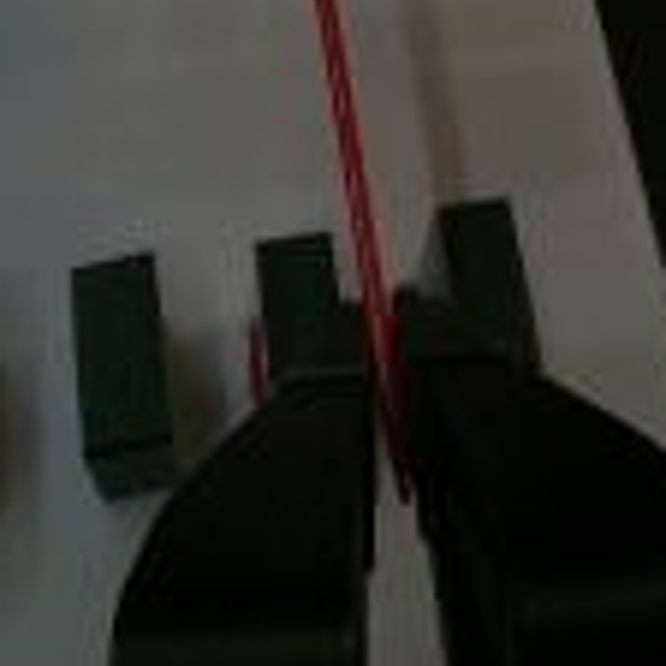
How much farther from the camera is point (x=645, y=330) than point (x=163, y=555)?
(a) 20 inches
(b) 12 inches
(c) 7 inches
c
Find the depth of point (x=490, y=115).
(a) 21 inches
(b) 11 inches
b
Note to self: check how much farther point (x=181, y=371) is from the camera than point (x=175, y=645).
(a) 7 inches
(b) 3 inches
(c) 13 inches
a
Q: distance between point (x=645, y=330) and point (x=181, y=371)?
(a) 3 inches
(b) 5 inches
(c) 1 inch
b
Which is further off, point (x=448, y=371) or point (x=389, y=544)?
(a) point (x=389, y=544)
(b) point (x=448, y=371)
a
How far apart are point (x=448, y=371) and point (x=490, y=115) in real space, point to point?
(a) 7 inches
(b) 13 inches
a
